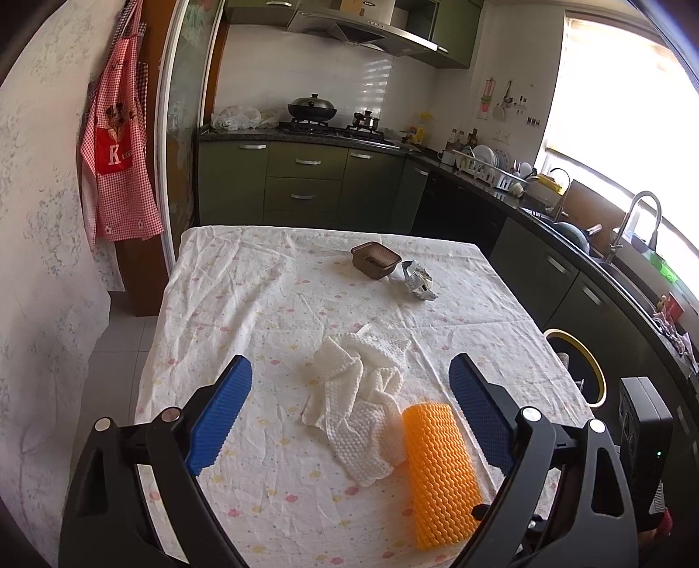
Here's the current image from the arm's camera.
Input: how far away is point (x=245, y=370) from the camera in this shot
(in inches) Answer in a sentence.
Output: From the viewpoint of this photo, point (x=245, y=370) is 4.2 in away.
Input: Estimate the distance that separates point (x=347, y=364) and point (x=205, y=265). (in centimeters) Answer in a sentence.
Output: The Euclidean distance from point (x=347, y=364) to point (x=205, y=265) measures 26.4 cm.
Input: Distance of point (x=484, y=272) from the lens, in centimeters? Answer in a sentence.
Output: The range from the camera to point (x=484, y=272) is 53.5 cm.
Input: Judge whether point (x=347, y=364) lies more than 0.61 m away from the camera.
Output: nope
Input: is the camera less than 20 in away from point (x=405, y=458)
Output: yep
